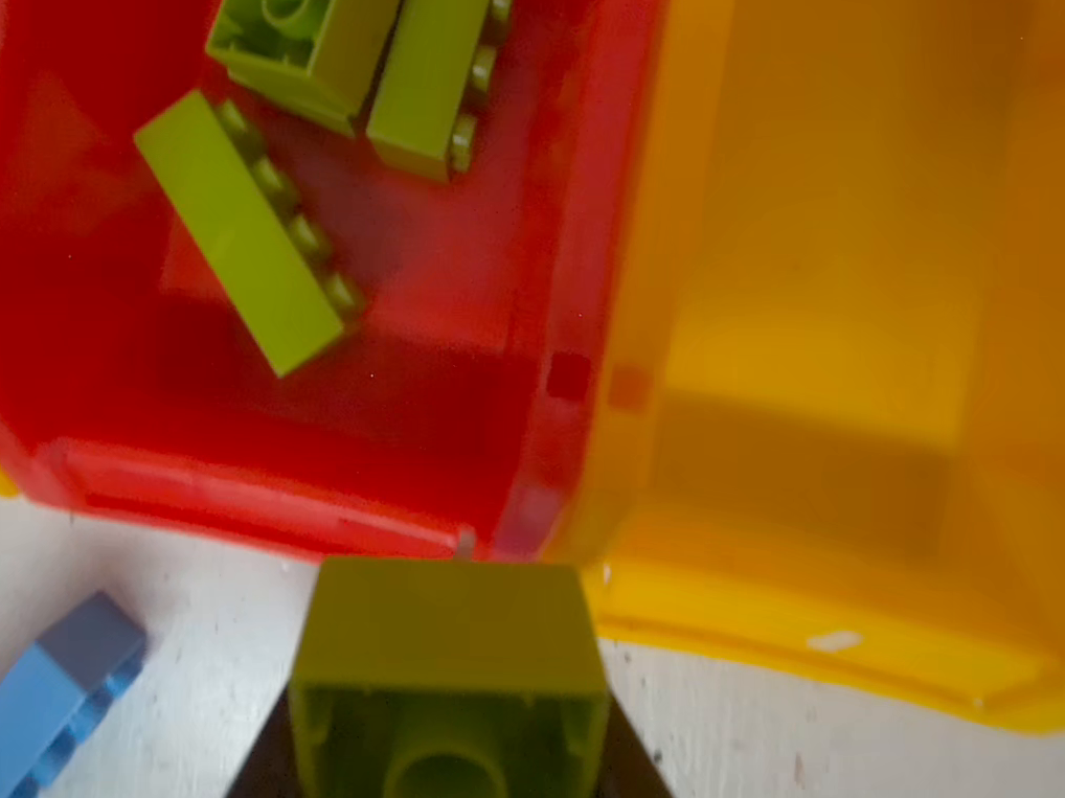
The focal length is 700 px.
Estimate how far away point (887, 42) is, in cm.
18.5
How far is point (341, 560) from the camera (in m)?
0.080
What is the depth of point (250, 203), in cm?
16.4
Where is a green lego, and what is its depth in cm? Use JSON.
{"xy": [264, 245], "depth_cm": 16.4}
